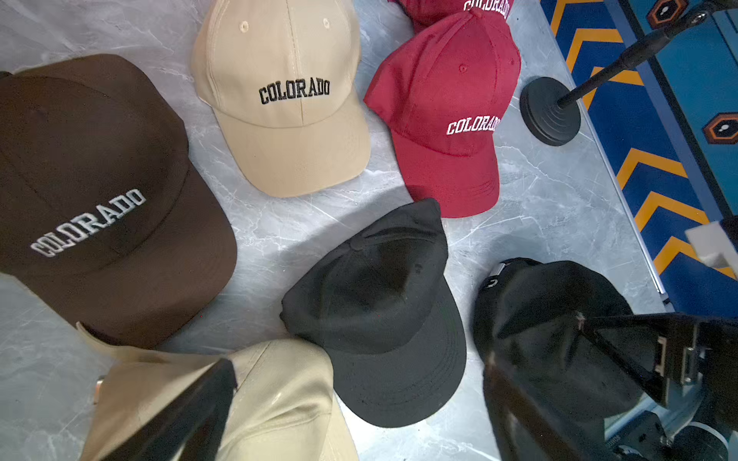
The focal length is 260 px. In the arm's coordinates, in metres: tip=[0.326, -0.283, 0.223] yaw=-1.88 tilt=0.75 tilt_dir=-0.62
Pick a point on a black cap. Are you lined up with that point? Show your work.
Black cap: at (373, 304)
Spot straight below the gripper: (318, 327)
Offset right in the image: about 0.046 m
Offset up in the image: about 0.018 m
Image right, in the arm's axes = (cos(yaw), sin(yaw)) = (cos(-1.88), sin(-1.88)) = (-0.304, -0.953)
Image up, in the arm's axes = (-sin(yaw), cos(yaw)) = (0.953, -0.304)
Move = offset right * image right + offset up * image up = 0.046 * (-0.304, -0.953) + 0.018 * (0.953, -0.304) = (0.003, -0.049) m
New position = tip + move = (0.326, -0.283) + (0.003, -0.049) = (0.329, -0.332) m
Length of the move = sqrt(0.003^2 + (-0.049)^2) = 0.049 m
Lined up (within 0.02 m)? 0.049 >= 0.02, so no
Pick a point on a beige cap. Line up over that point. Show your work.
Beige cap: at (275, 53)
Spot straight below the gripper: (318, 327)
Offset right in the image: about -0.050 m
Offset up in the image: about 0.237 m
Image right, in the arm's axes = (cos(yaw), sin(yaw)) = (cos(-1.88), sin(-1.88)) = (-0.304, -0.953)
Image up, in the arm's axes = (-sin(yaw), cos(yaw)) = (0.953, -0.304)
Move = offset right * image right + offset up * image up = -0.050 * (-0.304, -0.953) + 0.237 * (0.953, -0.304) = (0.241, -0.024) m
New position = tip + move = (0.326, -0.283) + (0.241, -0.024) = (0.567, -0.307) m
Length of the move = sqrt(0.241^2 + (-0.024)^2) = 0.242 m
Lined up before the move (within 0.02 m)? 0.242 >= 0.02, so no
